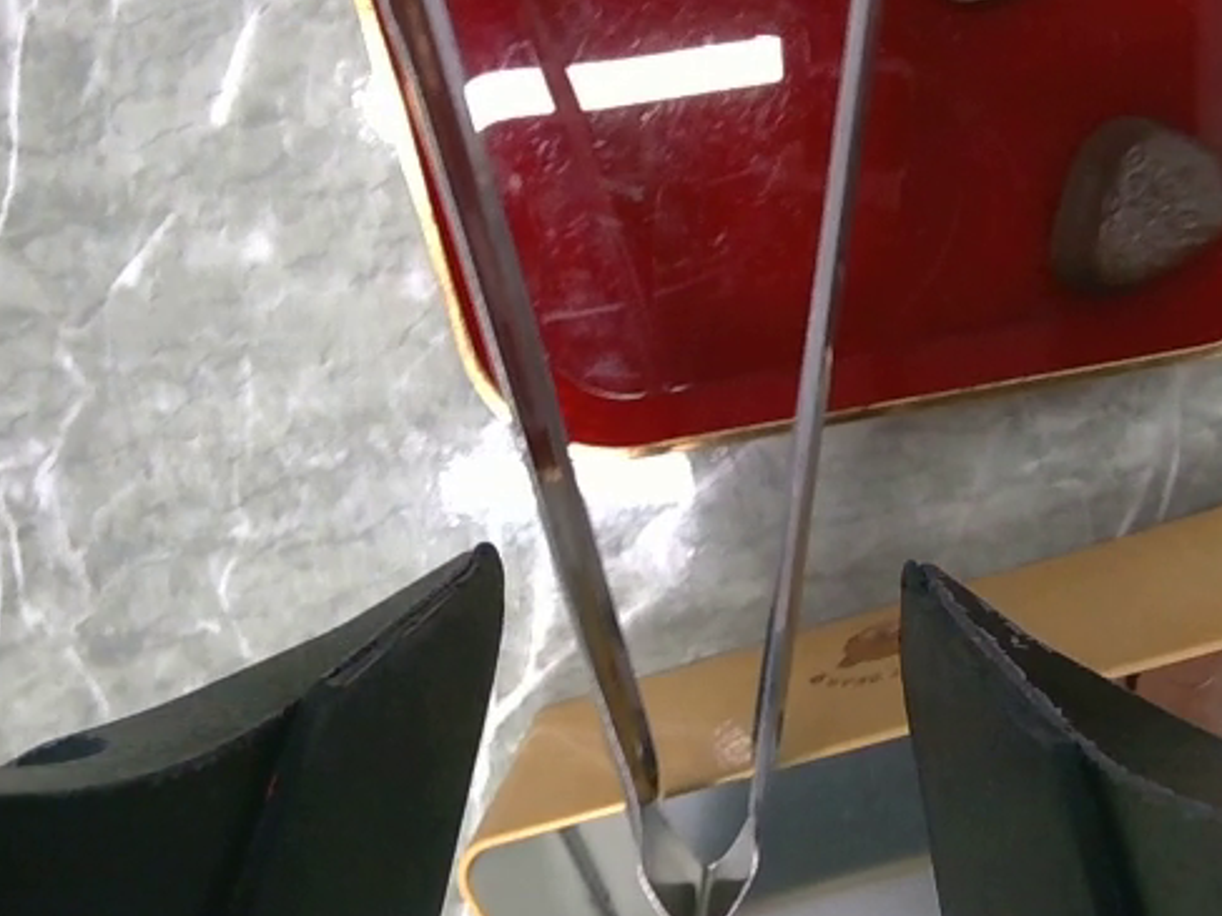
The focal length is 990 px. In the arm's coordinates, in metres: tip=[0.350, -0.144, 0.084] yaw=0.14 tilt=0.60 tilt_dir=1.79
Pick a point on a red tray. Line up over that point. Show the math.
Red tray: pixel (1195, 6)
Going straight down, the gripper lands at: (732, 452)
Error right in the picture ≈ 0.085 m
Error up in the picture ≈ 0.090 m
Picture right, in the arm's axes = (cos(yaw), sin(yaw)) = (cos(0.14), sin(0.14)) = (0.990, 0.140)
Picture up, in the arm's axes = (-sin(yaw), cos(yaw)) = (-0.140, 0.990)
Move = error right × picture right + error up × picture up = 0.085 × (0.990, 0.140) + 0.090 × (-0.140, 0.990) = (0.072, 0.101) m
Goal = tip + move = (0.350, -0.144) + (0.072, 0.101) = (0.422, -0.043) m
Length of the move = √(0.072² + 0.101²) = 0.124 m
Lined up already (within 0.02 m)? 0.124 ≥ 0.02, so no
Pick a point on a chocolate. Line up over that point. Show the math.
Chocolate: pixel (1150, 194)
Going straight down, the gripper lands at: (732, 452)
Error right in the picture ≈ 0.077 m
Error up in the picture ≈ 0.057 m
Picture right, in the arm's axes = (cos(yaw), sin(yaw)) = (cos(0.14), sin(0.14)) = (0.990, 0.140)
Picture up, in the arm's axes = (-sin(yaw), cos(yaw)) = (-0.140, 0.990)
Move = error right × picture right + error up × picture up = 0.077 × (0.990, 0.140) + 0.057 × (-0.140, 0.990) = (0.068, 0.067) m
Goal = tip + move = (0.350, -0.144) + (0.068, 0.067) = (0.418, -0.077) m
Length of the move = √(0.068² + 0.067²) = 0.095 m
Lined up already (within 0.02 m)? 0.095 ≥ 0.02, so no
